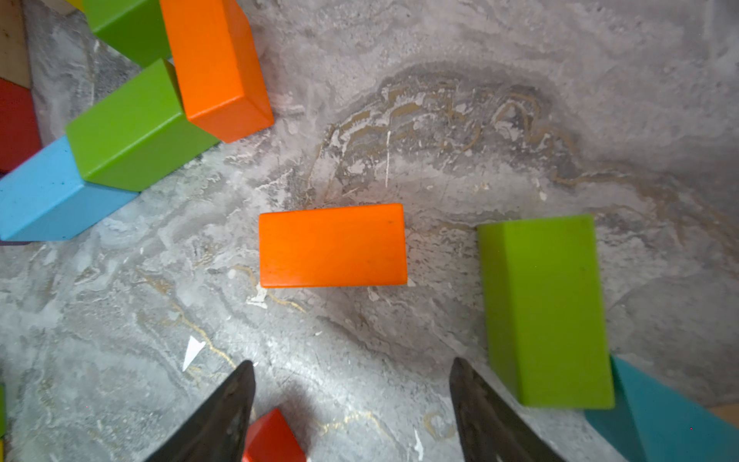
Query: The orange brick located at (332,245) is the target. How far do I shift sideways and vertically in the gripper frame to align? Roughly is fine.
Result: 10 mm left / 36 mm up
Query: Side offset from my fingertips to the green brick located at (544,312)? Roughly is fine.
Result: 65 mm right
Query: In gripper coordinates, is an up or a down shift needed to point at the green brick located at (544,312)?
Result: up
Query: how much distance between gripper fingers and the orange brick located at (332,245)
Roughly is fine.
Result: 46 mm
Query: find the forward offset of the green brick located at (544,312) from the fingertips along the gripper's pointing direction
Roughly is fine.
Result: 6 mm
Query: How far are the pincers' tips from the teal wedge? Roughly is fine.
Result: 98 mm
